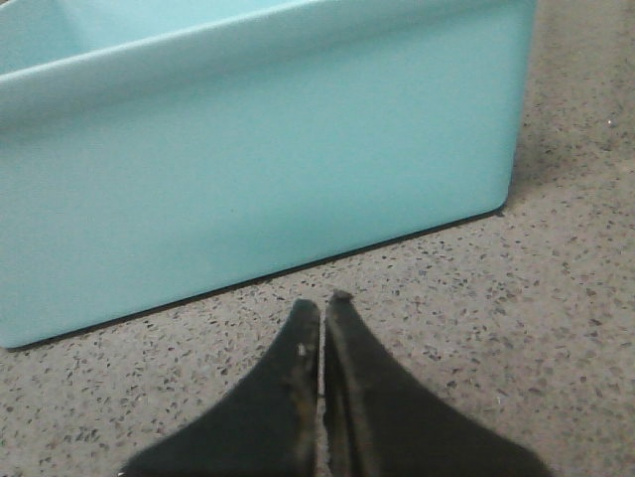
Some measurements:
<question>what depth is point <71, 279> at</question>
<answer>That's 17.5 cm.</answer>
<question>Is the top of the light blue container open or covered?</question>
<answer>Open</answer>
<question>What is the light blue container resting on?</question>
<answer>It is resting on a brownish-grey, stone-like surface.</answer>
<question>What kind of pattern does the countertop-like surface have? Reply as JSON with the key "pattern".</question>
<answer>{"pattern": "speckled"}</answer>
<question>Camera-to-point <507, 150> range?</question>
<answer>It's about 18.5 cm away.</answer>
<question>The blue box at <258, 158> further away than point <576, 99>? (yes/no)</question>
<answer>no</answer>
